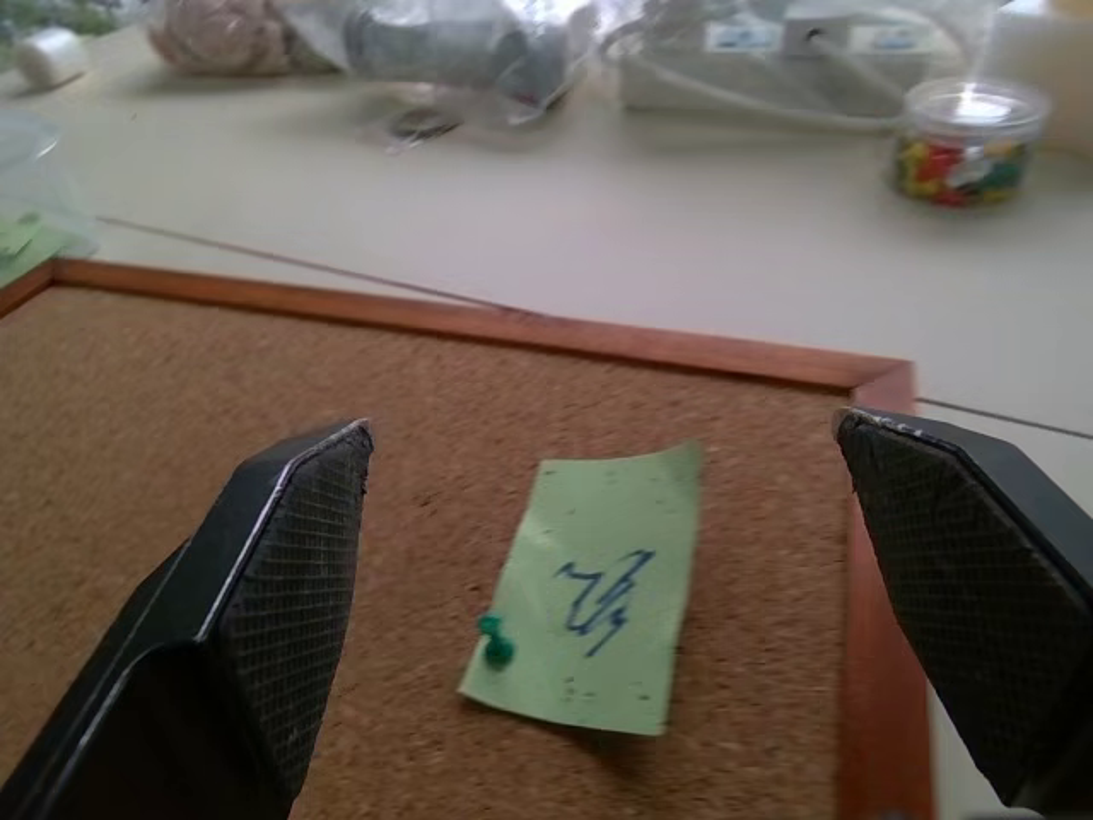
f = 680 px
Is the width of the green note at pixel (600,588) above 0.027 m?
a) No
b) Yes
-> b) Yes
